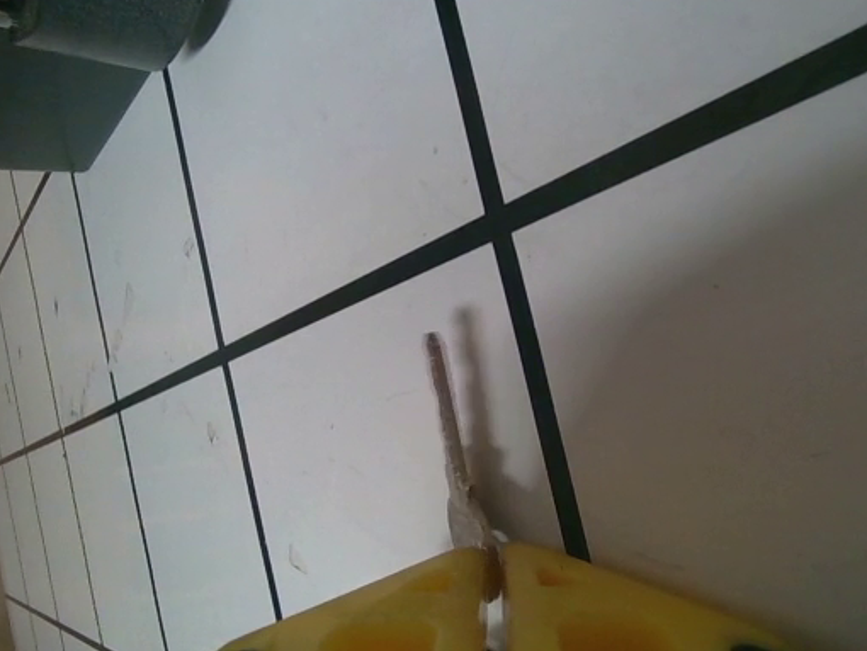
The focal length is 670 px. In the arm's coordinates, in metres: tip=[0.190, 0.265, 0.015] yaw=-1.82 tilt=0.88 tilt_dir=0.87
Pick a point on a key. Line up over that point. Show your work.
Key: pixel (451, 430)
Going straight down, the gripper lands at: (523, 569)
Offset right in the picture ≈ -0.013 m
Offset up in the picture ≈ 0.019 m
Picture right, in the arm's axes = (cos(yaw), sin(yaw)) = (cos(-1.82), sin(-1.82)) = (-0.247, -0.969)
Picture up, in the arm's axes = (-sin(yaw), cos(yaw)) = (0.969, -0.247)
Move = offset right · picture right + offset up · picture up = -0.013 · (-0.247, -0.969) + 0.019 · (0.969, -0.247) = (0.022, 0.008) m
New position = tip + move = (0.190, 0.265) + (0.022, 0.008) = (0.212, 0.273) m
Distance to move = √(0.022² + 0.008²) = 0.023 m
Lined up already (within 0.02 m)? 0.023 ≥ 0.02, so no
